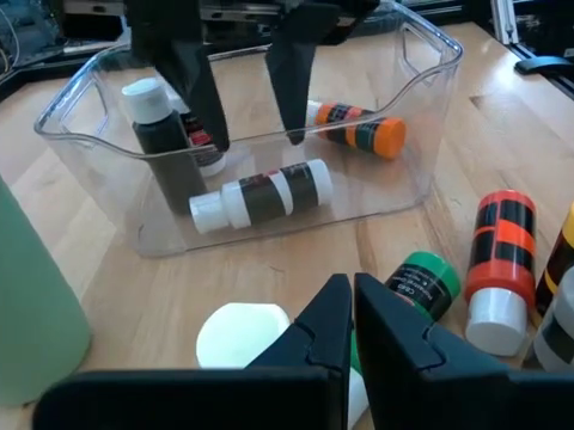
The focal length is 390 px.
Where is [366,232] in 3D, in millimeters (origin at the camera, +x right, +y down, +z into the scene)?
(54, 12, 261)

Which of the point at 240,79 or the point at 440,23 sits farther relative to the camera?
the point at 440,23

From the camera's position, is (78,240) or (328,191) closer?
(328,191)

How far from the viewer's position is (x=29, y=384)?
0.195 meters

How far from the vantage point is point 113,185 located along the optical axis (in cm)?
23.3

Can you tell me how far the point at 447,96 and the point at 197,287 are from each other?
19.2 centimetres

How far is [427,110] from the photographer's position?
0.724ft

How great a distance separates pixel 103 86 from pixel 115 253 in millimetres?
125

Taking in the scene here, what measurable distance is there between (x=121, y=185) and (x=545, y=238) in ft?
0.855

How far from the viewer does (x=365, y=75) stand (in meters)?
0.465

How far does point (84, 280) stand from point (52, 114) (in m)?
0.110

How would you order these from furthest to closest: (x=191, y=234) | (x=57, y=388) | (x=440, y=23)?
(x=440, y=23) → (x=191, y=234) → (x=57, y=388)

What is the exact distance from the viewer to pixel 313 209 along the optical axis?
25.3cm

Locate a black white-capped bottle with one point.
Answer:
[262, 197]

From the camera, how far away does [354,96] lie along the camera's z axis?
435mm

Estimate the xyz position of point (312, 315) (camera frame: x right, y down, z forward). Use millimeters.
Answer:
(5, 20, 77)

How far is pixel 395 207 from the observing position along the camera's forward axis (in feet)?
0.877

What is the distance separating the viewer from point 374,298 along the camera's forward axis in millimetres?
86
